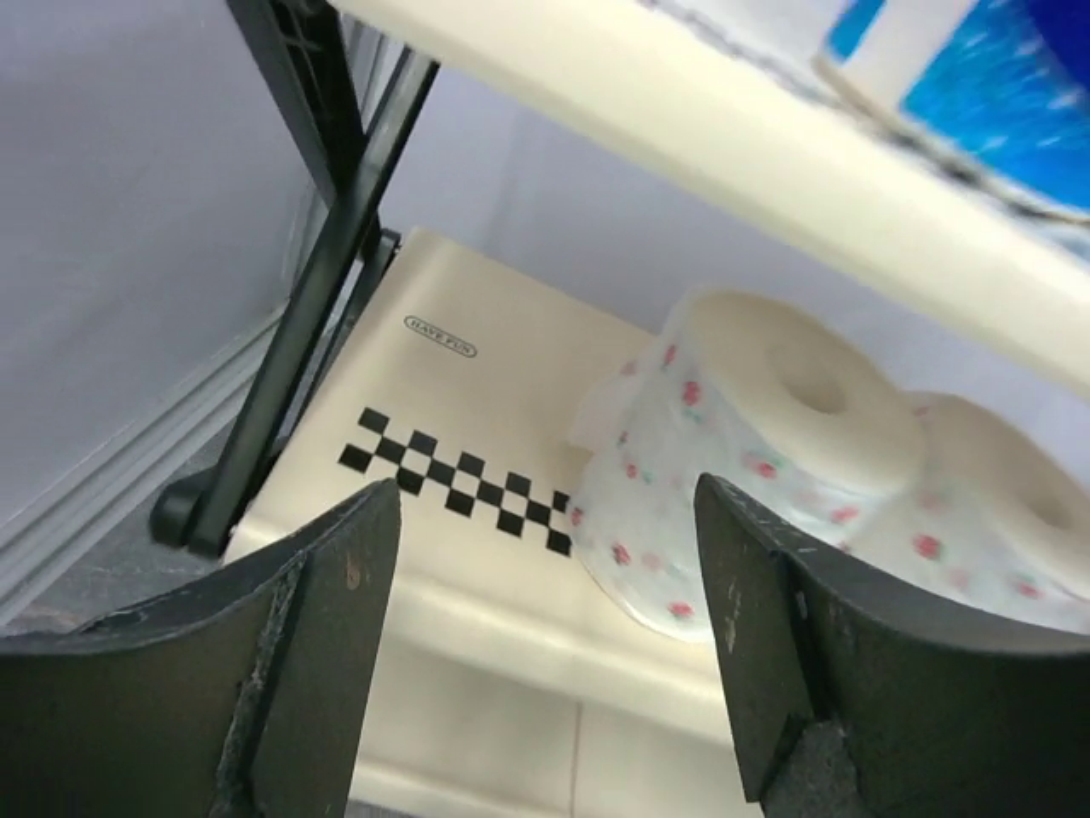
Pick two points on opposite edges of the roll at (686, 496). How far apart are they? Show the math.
True span ≈ 14.7 cm
Edge pixels: (598, 580), (847, 345)
Span in pixels = √((847 − 598)² + (580 − 345)²) = 342 px
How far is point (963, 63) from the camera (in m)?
0.187
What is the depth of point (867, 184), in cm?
13.0
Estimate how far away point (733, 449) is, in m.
0.235
